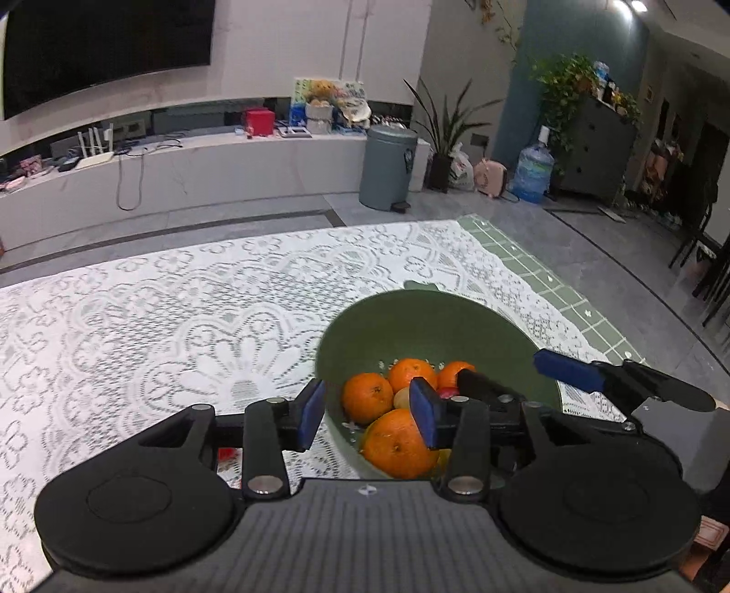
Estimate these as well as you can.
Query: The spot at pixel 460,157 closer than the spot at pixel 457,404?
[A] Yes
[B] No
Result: [B]
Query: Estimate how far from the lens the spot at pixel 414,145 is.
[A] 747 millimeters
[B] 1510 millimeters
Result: [B]
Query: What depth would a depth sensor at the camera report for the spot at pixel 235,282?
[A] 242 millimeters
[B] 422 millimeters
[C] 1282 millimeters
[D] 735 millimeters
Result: [B]
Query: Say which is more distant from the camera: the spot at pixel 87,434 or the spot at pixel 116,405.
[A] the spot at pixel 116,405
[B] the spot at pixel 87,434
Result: [A]
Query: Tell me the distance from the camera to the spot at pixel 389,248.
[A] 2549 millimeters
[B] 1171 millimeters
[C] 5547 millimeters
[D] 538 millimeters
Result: [D]
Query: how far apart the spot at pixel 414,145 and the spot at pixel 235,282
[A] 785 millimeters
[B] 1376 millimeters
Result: [B]
